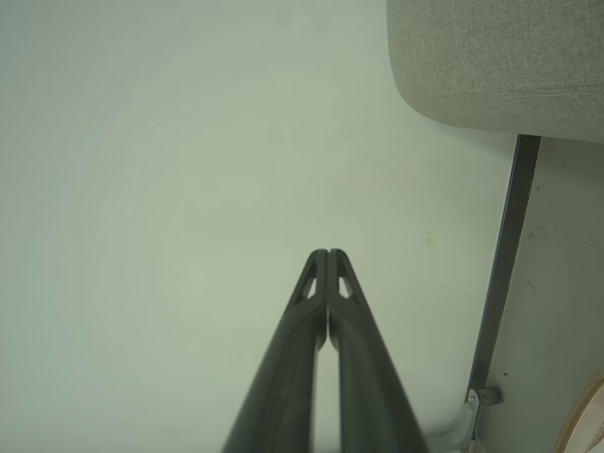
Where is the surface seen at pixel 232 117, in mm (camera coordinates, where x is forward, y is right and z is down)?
(526, -109, -174)

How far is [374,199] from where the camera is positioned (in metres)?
0.59

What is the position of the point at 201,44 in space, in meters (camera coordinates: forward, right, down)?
(0.488, -0.144, -0.264)

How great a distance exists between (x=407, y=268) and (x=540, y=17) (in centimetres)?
54.1

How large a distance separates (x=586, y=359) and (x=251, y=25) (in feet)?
2.57

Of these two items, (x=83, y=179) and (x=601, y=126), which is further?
(x=83, y=179)

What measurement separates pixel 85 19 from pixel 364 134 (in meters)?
0.43

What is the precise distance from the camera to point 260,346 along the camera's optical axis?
70.1 cm

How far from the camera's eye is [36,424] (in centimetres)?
72.5

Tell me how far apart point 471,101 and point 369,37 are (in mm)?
286

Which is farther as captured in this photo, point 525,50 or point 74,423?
point 74,423

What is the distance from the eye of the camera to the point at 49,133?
522mm

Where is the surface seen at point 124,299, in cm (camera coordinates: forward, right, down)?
(63.4, -34.3, 14.3)

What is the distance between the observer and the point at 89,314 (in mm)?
639

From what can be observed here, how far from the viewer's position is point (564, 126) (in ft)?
0.65

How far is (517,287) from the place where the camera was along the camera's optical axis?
0.65 metres

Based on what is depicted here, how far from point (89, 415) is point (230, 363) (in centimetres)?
35.1

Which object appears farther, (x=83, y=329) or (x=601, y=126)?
(x=83, y=329)

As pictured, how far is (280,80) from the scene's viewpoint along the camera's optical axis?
1.663ft

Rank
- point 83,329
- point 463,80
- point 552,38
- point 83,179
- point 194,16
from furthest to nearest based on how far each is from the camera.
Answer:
1. point 83,329
2. point 83,179
3. point 194,16
4. point 463,80
5. point 552,38

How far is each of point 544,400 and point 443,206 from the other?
1.575 feet

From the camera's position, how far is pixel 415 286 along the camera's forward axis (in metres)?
0.67

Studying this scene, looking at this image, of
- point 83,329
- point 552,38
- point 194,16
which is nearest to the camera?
point 552,38
